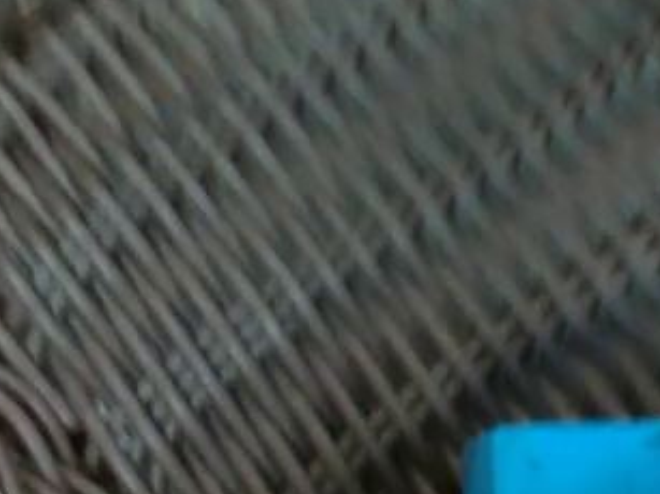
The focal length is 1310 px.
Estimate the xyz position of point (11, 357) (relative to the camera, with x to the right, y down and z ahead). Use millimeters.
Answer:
(-45, 16, 183)

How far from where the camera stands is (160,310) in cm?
18.6

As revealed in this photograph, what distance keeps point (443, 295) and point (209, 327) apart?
0.110ft

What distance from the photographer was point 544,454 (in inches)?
5.17

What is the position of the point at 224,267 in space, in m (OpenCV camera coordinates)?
(-0.015, 0.003, 0.187)

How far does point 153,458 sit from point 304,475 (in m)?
0.021

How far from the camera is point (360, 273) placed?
0.186 m

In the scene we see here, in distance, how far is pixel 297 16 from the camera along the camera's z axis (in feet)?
0.632

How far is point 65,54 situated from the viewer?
0.193m

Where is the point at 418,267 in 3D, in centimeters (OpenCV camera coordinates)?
(1.3, 0.3, 18.6)

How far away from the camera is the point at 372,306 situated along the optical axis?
0.186m

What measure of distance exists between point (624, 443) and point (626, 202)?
0.063 m

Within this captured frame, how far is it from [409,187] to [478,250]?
0.044ft

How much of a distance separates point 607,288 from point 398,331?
3.0 cm

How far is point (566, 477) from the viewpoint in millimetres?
131

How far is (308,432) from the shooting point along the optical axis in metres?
0.183

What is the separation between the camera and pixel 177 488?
0.181 metres
